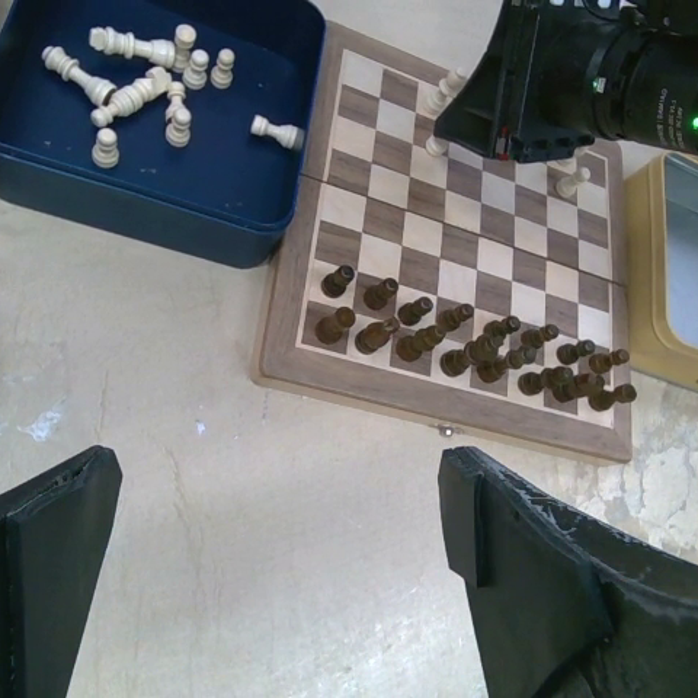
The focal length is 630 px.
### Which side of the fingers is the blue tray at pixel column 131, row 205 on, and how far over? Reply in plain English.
The arm's lateral step to align the jaws with the blue tray at pixel column 131, row 205 is 3.9 in left.

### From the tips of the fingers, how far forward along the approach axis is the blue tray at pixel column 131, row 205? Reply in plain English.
Moving straight along its axis, the tool tip reaches the level of the blue tray at pixel column 131, row 205 after 8.8 in.

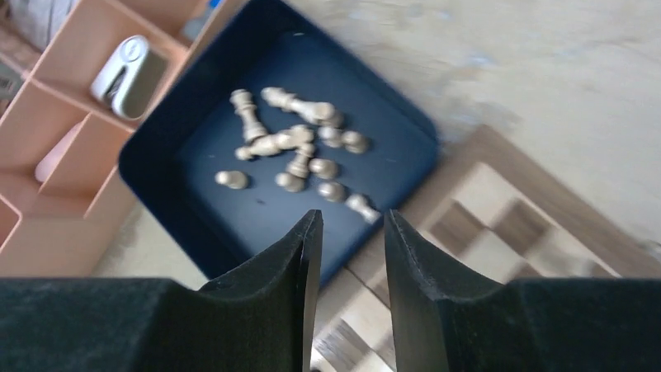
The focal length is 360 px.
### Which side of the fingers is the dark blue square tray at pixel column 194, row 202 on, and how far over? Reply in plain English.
The arm's lateral step to align the jaws with the dark blue square tray at pixel column 194, row 202 is 5.6 in left.

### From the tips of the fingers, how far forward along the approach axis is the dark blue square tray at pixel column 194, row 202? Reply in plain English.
Moving straight along its axis, the tool tip reaches the level of the dark blue square tray at pixel column 194, row 202 after 4.0 in.

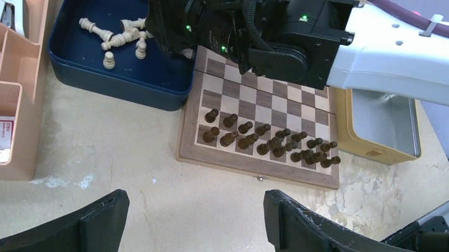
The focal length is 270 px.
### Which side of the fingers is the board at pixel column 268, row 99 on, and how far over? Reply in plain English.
The arm's lateral step to align the jaws with the board at pixel column 268, row 99 is 4.0 in right.

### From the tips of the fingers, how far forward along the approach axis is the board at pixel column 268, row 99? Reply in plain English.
Moving straight along its axis, the tool tip reaches the level of the board at pixel column 268, row 99 after 11.4 in.

